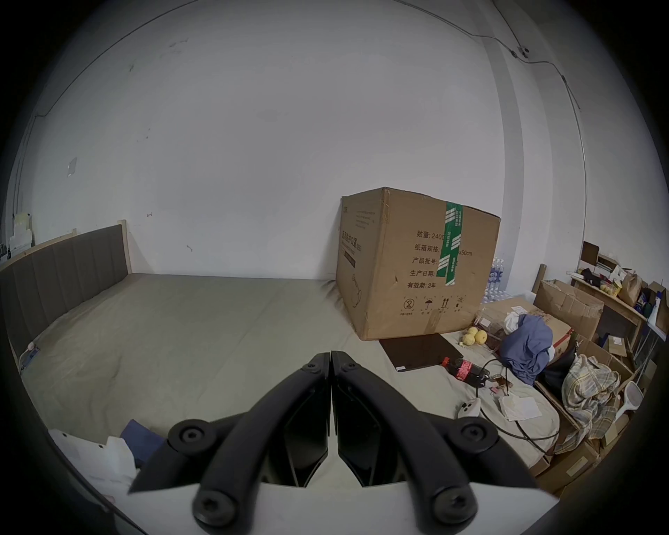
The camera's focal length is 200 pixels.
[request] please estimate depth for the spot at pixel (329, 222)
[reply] 111.2 cm
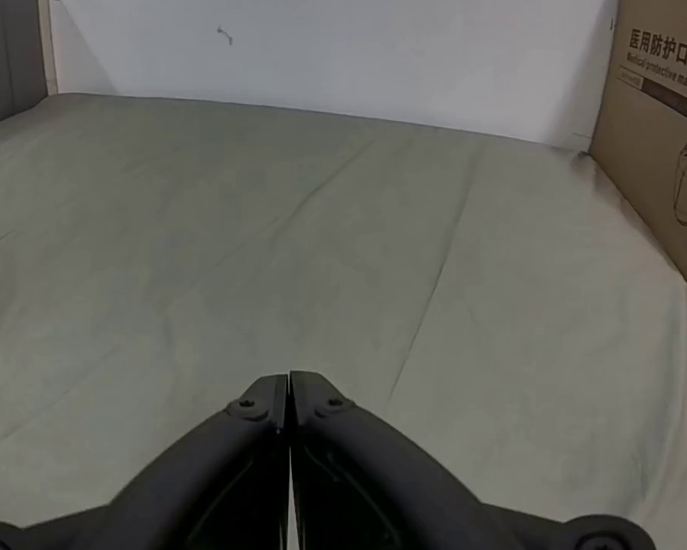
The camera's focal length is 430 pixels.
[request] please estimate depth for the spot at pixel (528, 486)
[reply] 28.7 cm
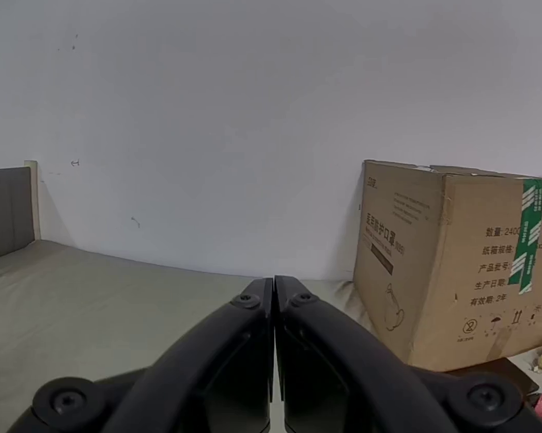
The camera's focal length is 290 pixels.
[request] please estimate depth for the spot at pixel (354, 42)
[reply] 97.8 cm
